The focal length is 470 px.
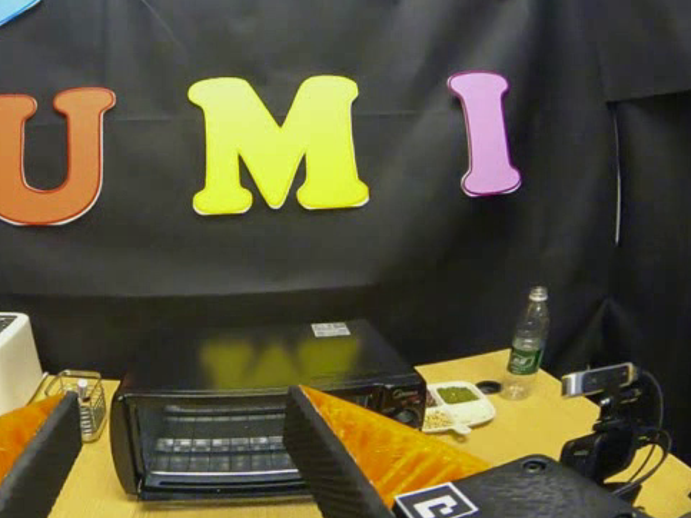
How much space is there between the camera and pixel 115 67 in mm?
691

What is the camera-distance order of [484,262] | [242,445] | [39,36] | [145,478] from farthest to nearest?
[484,262], [39,36], [242,445], [145,478]

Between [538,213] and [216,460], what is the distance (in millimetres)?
833

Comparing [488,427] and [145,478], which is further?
[488,427]

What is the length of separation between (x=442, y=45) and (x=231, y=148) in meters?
0.509

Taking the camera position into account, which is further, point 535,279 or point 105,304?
point 535,279

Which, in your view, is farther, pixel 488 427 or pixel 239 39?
pixel 239 39

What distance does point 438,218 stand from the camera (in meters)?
0.894

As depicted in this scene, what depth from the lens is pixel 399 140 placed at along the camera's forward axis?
864mm

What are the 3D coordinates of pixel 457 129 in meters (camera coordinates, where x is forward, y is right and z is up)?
(0.871, 0.237, 0.277)

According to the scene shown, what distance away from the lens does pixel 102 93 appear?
26.94 inches

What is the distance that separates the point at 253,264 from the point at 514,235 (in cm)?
56.2

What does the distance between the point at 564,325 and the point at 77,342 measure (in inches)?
39.65

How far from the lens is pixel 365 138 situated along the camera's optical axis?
33.44 inches

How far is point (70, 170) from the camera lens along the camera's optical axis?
0.691 meters

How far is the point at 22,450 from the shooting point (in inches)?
3.48

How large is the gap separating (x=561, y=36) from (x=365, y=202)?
657 millimetres

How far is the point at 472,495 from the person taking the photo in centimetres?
8.3

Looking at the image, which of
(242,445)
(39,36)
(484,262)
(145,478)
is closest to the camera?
(145,478)

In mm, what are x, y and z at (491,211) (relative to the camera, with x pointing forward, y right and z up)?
(930, 313, 101)

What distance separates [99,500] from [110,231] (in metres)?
0.522

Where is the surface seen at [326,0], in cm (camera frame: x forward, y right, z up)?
(79.1, 0.1, 57.9)

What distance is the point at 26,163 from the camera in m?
0.663
